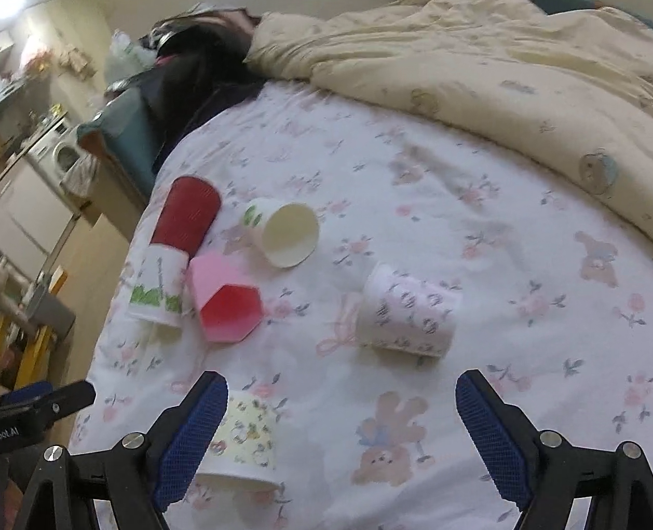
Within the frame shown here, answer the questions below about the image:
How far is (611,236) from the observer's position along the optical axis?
238 mm

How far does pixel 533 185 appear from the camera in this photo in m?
0.31

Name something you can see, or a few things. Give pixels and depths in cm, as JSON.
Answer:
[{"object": "floral bedsheet", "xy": [536, 265], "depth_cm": 25.8}, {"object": "pink faceted cup", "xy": [225, 301], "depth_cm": 28.0}, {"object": "red ribbed cup", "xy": [188, 218], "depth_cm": 39.9}, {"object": "Hello Kitty cup", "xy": [406, 314], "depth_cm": 22.0}, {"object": "green-print paper cup", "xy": [157, 288], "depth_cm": 30.2}]

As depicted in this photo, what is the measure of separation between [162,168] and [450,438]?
687mm

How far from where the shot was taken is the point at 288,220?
326mm

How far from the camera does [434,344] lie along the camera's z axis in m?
0.22

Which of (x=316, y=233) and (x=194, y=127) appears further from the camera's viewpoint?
(x=194, y=127)

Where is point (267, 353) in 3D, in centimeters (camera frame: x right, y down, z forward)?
(-5.7, 8.4, 29.3)

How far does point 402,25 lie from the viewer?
67.1 centimetres

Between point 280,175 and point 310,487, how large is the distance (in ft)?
1.38

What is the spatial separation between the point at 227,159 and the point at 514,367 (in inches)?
21.67

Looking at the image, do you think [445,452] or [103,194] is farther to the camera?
[103,194]

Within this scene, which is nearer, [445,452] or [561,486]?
[561,486]

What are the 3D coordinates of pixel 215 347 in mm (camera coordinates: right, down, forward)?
(-116, 84, 310)

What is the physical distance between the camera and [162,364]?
1.022ft

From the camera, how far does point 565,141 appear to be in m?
0.27

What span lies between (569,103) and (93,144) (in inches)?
31.21

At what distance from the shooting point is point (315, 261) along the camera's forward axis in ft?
1.15
